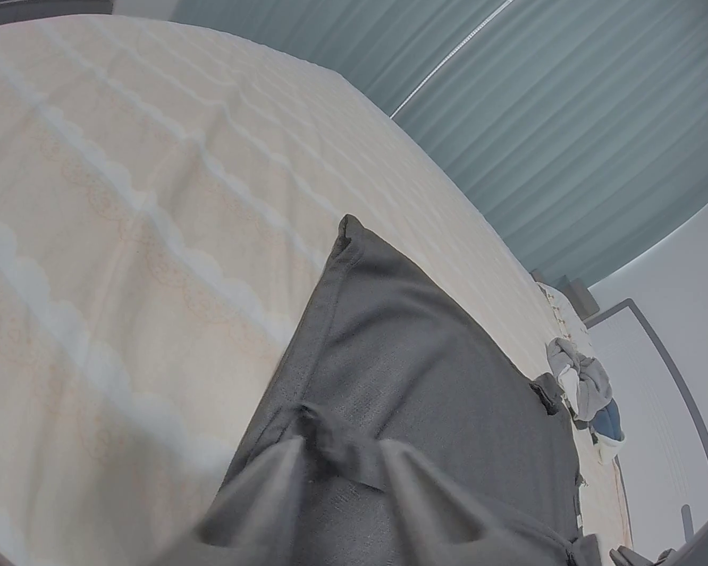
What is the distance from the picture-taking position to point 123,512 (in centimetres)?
5.6

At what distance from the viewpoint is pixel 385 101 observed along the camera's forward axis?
4.631ft

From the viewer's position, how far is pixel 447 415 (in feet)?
0.65

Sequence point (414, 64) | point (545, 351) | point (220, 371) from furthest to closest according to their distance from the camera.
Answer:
point (414, 64) > point (545, 351) > point (220, 371)

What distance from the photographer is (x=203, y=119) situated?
0.693 ft

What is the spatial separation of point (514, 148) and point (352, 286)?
1665mm

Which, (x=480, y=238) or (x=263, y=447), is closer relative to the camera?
(x=263, y=447)

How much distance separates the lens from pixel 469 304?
1.264 feet

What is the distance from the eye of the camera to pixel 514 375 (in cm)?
35.3

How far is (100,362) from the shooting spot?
79 millimetres

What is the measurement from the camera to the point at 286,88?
429 millimetres

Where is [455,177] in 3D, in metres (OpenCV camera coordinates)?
(0.602, -0.634, 1.549)

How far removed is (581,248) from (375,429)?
210.0 centimetres

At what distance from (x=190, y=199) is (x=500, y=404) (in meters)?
0.35

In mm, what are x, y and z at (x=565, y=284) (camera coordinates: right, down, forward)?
(1539, -15, 1725)

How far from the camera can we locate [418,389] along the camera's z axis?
190 mm

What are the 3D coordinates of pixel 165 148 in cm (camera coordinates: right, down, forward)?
(-13.3, -9.9, 16.1)

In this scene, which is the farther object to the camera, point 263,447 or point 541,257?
point 541,257

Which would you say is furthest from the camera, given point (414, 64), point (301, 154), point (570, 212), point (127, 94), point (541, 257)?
point (541, 257)

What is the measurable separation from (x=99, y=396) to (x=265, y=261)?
0.12m

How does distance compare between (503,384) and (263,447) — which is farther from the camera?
(503,384)

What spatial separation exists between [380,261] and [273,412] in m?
0.16

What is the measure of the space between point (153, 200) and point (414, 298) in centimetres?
22.5
